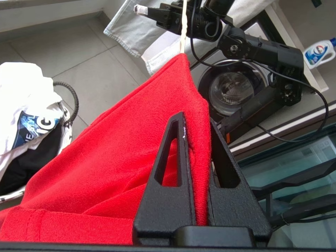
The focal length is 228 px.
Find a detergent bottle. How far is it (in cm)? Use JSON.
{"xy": [320, 52], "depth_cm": 148.3}
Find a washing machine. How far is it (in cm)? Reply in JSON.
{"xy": [230, 91], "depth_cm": 166.6}
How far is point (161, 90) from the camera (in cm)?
18.6
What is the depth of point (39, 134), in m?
0.623
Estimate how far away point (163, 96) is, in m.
0.182
